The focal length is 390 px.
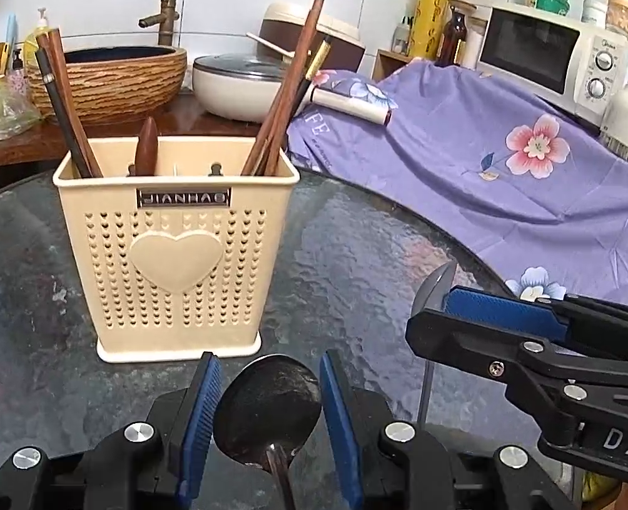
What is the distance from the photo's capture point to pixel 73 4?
75.2cm

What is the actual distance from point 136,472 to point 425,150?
842 mm

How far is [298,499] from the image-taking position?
0.21 metres

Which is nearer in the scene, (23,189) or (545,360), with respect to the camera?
(545,360)

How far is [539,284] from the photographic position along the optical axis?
643 millimetres

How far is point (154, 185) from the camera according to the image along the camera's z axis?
19.0 centimetres

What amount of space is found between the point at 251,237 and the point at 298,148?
0.63 meters

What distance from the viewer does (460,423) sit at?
28.4 centimetres

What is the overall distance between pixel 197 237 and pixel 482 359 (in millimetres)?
168

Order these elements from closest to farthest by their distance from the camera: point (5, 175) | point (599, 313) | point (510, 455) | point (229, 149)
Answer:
point (510, 455)
point (599, 313)
point (229, 149)
point (5, 175)

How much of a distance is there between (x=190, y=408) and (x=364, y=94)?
84.8 centimetres

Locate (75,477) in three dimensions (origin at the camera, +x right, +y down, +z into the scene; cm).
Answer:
(-4.8, 4.6, 5.8)

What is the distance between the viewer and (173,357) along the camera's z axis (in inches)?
10.84

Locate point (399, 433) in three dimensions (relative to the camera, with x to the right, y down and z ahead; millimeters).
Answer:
(20, 39, 77)

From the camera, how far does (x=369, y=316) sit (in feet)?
1.22

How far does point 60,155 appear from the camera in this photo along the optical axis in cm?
61.2

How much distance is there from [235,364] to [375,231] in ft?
0.96

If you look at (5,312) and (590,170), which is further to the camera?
(590,170)

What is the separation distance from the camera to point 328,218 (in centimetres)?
52.0

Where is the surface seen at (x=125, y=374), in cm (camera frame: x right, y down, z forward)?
(-14.1, 9.1, 25.5)

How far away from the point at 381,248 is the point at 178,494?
1.445ft

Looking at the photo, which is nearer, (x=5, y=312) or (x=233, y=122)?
(x=5, y=312)

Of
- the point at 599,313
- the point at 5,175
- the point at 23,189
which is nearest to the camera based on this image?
the point at 599,313
